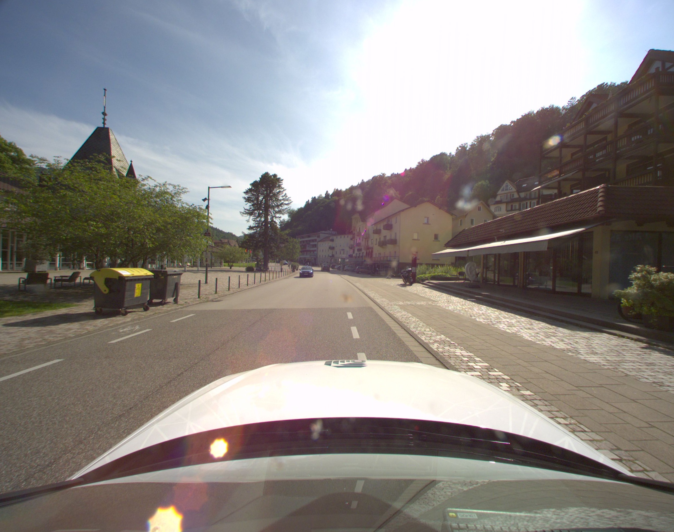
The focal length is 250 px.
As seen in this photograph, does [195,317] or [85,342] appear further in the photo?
[195,317]

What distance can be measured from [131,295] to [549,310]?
525 inches

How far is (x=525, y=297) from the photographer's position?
1052cm

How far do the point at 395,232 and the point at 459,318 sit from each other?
4502 centimetres

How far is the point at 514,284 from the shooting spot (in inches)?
598

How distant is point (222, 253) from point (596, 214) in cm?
5027

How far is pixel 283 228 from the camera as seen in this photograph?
151 ft

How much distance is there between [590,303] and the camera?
30.6 ft

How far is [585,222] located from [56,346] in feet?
54.4

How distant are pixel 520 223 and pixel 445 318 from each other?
9.41 m

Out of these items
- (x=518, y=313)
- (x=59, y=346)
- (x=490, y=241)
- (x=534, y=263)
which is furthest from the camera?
(x=490, y=241)

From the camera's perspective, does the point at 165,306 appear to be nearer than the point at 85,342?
No

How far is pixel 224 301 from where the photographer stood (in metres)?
11.4

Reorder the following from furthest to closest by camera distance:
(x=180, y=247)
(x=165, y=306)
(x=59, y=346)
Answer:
(x=180, y=247), (x=165, y=306), (x=59, y=346)

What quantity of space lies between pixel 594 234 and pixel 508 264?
27.8 feet

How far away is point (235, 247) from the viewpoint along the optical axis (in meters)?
50.2

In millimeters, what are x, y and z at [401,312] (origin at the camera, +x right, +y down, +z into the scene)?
(1967, 1561, 8333)

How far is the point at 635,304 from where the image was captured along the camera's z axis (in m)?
5.57

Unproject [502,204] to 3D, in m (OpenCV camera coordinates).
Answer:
(42.52, -15.78, 66.80)

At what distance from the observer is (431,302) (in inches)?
428

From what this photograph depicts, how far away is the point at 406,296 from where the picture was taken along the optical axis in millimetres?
13178

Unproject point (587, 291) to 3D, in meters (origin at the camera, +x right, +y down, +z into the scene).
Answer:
(10.66, 1.13, 10.95)

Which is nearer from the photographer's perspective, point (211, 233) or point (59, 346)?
point (59, 346)
